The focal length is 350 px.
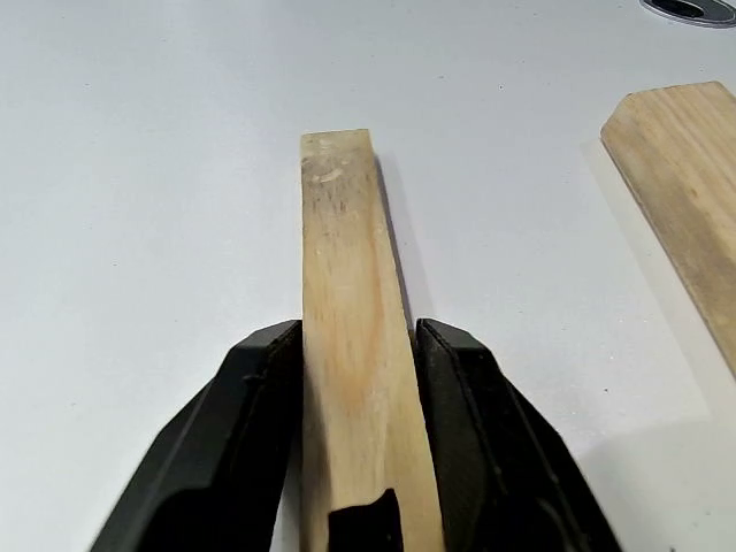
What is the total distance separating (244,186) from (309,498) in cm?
11.0

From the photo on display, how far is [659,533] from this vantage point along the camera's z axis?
0.076 m

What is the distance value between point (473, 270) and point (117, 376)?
0.109 m

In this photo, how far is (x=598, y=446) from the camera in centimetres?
8.6

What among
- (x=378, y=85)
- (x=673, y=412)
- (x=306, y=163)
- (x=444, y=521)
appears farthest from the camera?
(x=378, y=85)

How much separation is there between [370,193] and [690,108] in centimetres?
11.7

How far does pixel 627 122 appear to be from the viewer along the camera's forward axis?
0.129 metres

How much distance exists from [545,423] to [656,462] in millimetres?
47

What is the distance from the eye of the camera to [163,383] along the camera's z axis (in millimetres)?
97

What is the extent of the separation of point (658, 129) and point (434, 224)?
0.084 m

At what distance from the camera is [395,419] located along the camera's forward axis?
7.7 cm

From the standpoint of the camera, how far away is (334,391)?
0.263 feet

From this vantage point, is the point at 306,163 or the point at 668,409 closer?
the point at 668,409

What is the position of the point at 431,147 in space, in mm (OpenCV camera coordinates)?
(26, -62, 141)

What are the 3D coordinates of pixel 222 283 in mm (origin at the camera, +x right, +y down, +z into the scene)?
(-47, -6, 114)

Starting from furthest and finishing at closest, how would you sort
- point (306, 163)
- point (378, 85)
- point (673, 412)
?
point (378, 85), point (306, 163), point (673, 412)

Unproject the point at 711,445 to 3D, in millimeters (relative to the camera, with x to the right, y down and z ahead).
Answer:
(85, 36, 85)

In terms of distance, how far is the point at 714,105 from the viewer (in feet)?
0.395

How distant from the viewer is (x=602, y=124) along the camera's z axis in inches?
5.78

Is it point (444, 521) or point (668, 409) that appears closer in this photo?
point (444, 521)

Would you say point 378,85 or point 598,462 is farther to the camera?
point 378,85

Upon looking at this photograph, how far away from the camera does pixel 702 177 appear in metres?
0.107

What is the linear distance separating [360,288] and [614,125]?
0.122 meters
